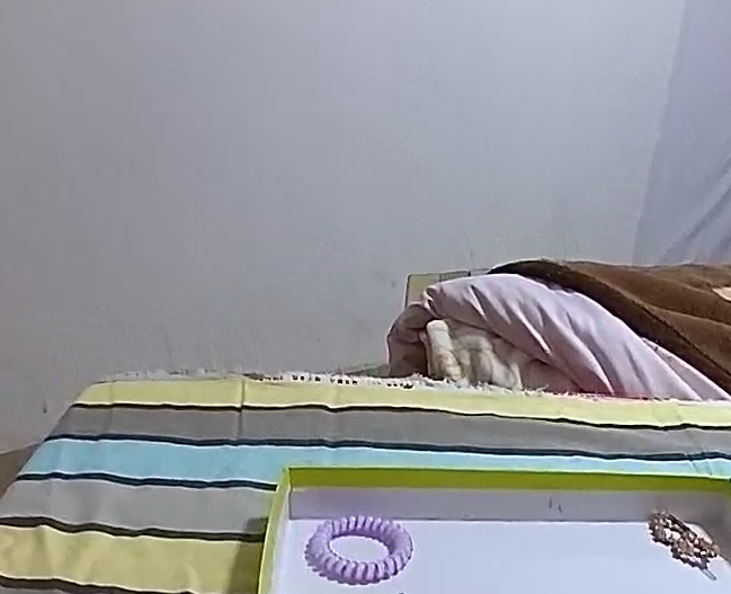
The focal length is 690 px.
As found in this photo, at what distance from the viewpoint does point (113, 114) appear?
121.0 cm

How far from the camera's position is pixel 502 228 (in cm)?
172.5

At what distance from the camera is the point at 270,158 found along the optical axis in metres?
1.39

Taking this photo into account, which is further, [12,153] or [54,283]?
[54,283]

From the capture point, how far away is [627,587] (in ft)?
1.07

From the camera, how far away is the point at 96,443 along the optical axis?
454mm

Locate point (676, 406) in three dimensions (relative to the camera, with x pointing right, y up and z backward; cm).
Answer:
(26.3, -8.7, -54.1)

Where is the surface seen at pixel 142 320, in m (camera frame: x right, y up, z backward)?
(-0.449, -0.028, -1.351)

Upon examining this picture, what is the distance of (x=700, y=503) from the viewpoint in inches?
15.00

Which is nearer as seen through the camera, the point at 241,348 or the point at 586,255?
the point at 241,348

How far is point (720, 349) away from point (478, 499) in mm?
498

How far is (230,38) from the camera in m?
1.27

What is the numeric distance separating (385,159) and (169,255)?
501mm

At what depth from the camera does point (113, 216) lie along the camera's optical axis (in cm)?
126.8

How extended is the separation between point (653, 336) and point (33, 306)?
1.08 meters

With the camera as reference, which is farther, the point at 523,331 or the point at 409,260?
the point at 409,260

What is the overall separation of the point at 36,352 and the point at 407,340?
78.6 cm
